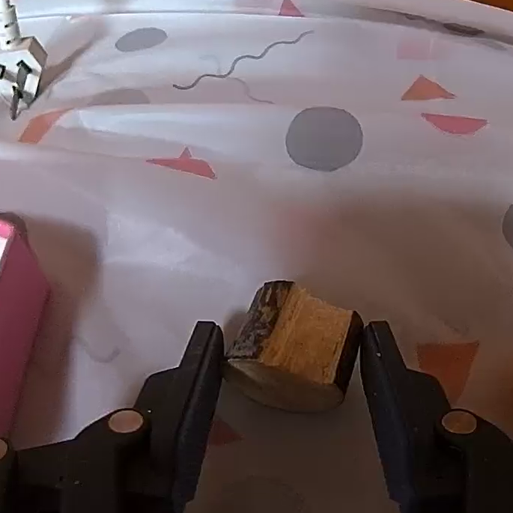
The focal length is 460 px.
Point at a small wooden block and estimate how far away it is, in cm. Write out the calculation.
Position in the image: (293, 346)
Opposite edges: (240, 325), (349, 378)
Size in the image = sqrt((349 - 240)^2 + (378 - 325)^2) = 121 px
Physical size: about 3.0 cm
Distance from the camera = focal length * physical size / size in the image = 460 * 3.0 / 121 = 11.4 cm
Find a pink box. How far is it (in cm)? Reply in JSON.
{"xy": [16, 290], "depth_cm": 11.0}
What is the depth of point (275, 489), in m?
0.107
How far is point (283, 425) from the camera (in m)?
0.120
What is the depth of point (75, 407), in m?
0.111
